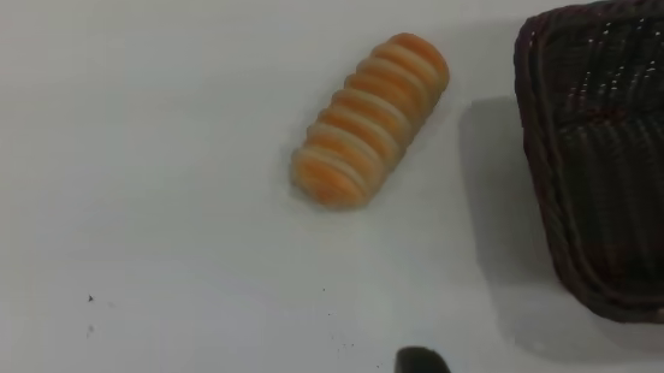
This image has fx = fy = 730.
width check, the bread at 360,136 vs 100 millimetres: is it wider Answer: no
